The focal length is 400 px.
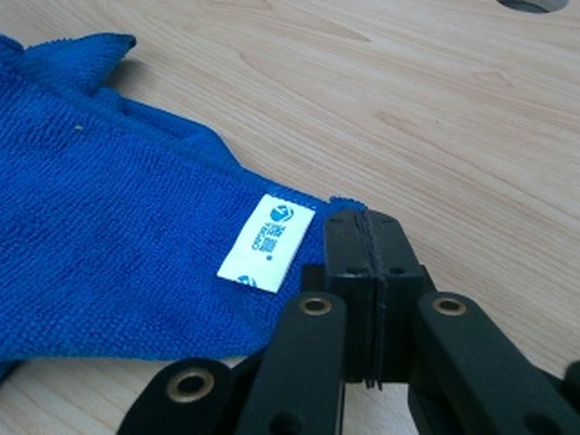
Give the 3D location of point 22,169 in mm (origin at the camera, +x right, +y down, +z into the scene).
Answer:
(-97, -17, 151)

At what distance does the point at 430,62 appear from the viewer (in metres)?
0.21

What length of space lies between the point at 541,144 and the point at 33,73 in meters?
0.23

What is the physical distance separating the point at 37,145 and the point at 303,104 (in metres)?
0.12

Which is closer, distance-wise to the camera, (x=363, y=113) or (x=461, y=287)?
(x=461, y=287)

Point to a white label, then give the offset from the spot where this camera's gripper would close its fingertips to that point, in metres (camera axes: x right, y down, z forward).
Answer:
[267, 241], offset (-0.026, 0.002, 0.030)

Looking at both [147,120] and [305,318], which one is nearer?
[305,318]

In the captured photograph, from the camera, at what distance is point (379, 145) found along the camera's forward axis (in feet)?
0.59

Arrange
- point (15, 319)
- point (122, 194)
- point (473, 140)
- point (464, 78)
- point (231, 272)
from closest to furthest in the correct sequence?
point (15, 319) < point (231, 272) < point (122, 194) < point (473, 140) < point (464, 78)

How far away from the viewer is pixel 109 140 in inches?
6.77

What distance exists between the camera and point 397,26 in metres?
0.23

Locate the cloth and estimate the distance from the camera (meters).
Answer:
[77, 198], 0.147 meters

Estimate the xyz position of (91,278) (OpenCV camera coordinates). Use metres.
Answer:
(-0.059, 0.018, 0.122)

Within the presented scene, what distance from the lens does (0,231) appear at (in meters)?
0.13

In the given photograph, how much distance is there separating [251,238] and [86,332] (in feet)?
0.20

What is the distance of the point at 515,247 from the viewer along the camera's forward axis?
14.5 centimetres

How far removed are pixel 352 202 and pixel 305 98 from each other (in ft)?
0.23

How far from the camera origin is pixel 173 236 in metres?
0.14

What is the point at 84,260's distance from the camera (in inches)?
5.02
